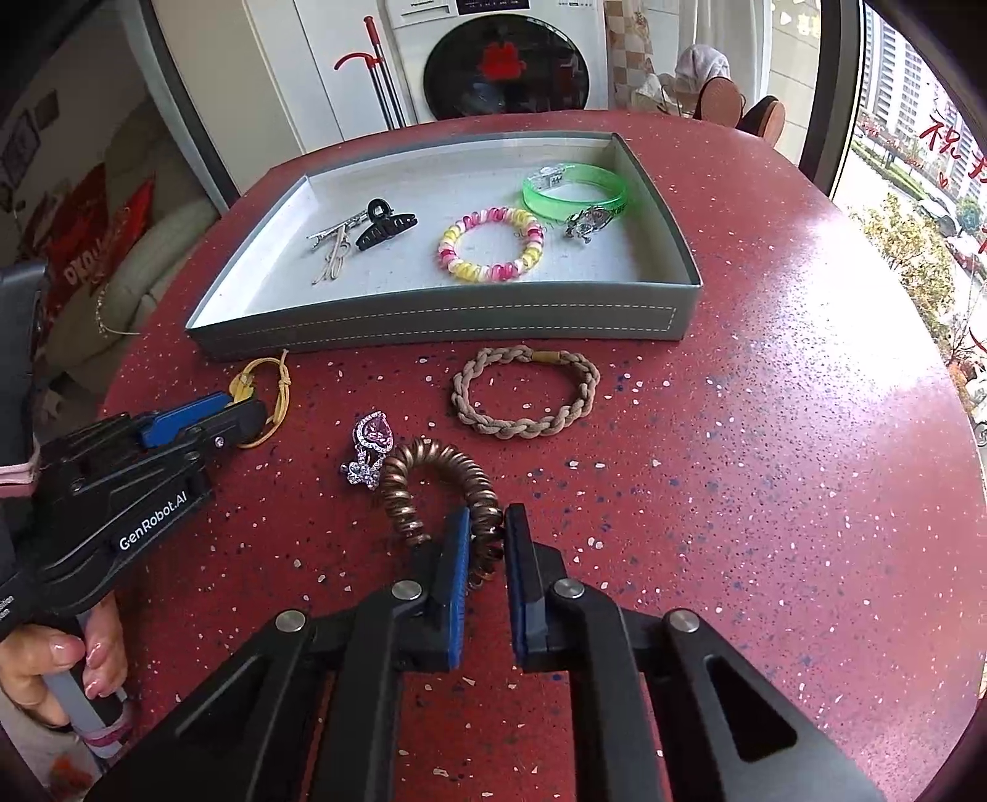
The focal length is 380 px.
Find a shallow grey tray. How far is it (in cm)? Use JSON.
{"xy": [628, 285], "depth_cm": 13.9}
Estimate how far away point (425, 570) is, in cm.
8.4
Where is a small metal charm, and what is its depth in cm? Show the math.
Pixel: (371, 435)
Endpoints: (357, 484), (382, 411)
Apparent span = √((382 − 357)² + (484 − 411)²) = 77 px
Actual span ≈ 3.2 cm
Distance = focal length × actual span ÷ apparent span = 380 × 3.2 ÷ 77 = 15.8 cm
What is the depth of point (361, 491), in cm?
15.2
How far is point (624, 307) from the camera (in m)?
0.150
